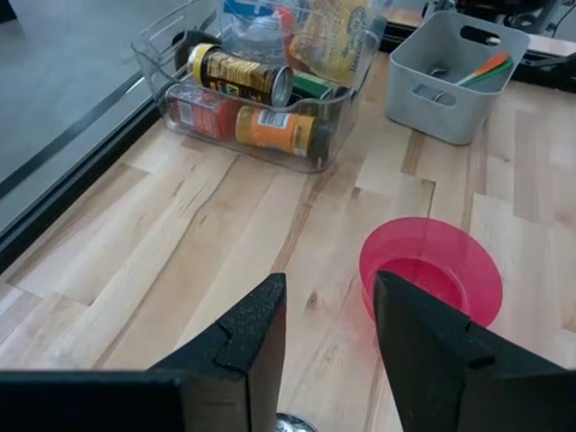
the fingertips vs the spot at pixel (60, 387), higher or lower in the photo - higher
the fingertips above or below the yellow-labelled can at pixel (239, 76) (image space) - below
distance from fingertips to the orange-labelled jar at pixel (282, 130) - 0.35 meters
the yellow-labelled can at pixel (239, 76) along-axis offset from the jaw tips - 0.36 meters
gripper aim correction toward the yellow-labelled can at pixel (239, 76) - left 0.07 meters, up 0.06 meters
